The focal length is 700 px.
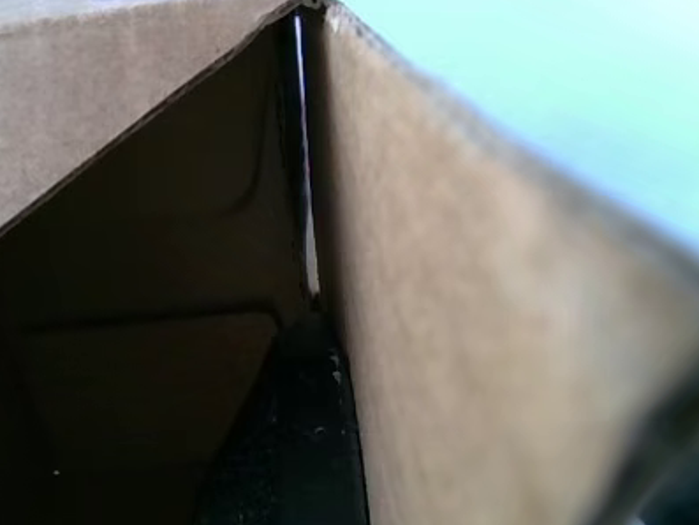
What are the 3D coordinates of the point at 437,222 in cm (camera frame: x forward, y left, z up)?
(5.9, -0.7, 0.3)

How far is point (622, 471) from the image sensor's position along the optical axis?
4.0 cm

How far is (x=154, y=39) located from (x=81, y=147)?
0.033 feet

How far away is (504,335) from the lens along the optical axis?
4.9cm

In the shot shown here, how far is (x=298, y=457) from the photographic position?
65mm

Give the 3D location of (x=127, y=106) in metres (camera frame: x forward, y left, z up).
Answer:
(0.052, 0.017, 0.012)

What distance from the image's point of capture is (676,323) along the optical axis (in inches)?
1.43

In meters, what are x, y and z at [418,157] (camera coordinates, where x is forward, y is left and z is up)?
(0.062, -0.006, 0.009)

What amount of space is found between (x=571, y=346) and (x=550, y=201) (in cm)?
1.1

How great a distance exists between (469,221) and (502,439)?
1.6cm

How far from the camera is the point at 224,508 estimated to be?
6.1 cm

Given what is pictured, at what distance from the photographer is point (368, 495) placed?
0.220 feet

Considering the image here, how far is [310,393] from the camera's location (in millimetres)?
73

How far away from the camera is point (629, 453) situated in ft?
0.129

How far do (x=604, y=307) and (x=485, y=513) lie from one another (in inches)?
0.75

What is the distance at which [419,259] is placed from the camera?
63 mm

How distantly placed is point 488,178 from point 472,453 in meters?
0.021
